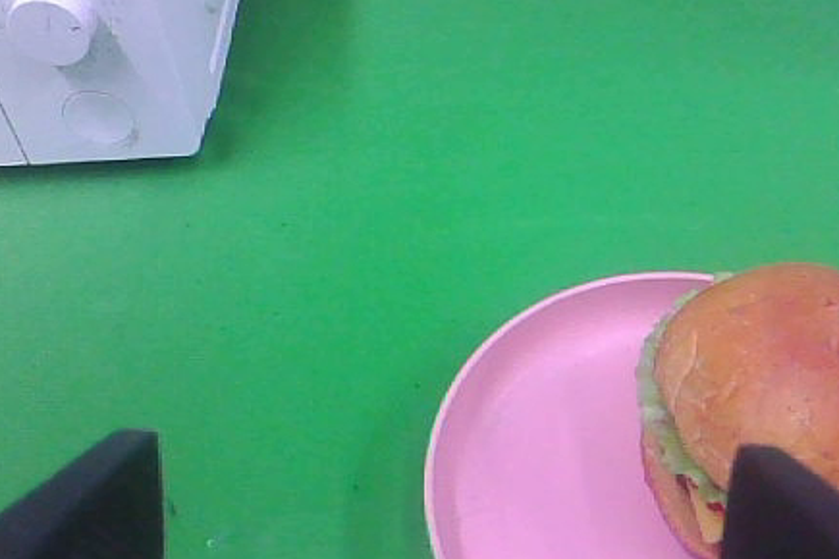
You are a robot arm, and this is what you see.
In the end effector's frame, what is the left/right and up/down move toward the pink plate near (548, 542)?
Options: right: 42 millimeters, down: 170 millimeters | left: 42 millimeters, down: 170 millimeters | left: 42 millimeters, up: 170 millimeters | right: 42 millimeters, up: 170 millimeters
right: 42 millimeters, down: 170 millimeters
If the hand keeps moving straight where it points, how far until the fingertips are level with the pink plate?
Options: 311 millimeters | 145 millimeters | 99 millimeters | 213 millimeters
213 millimeters
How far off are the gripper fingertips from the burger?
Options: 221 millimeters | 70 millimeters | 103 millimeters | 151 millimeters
221 millimeters
